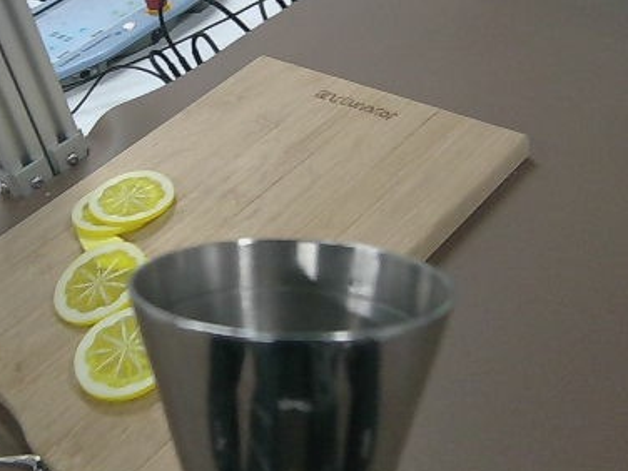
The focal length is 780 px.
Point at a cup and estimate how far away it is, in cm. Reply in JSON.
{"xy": [293, 349], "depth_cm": 9.9}
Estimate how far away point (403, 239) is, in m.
0.435
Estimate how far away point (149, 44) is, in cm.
96.9
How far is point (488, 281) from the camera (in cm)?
41.9
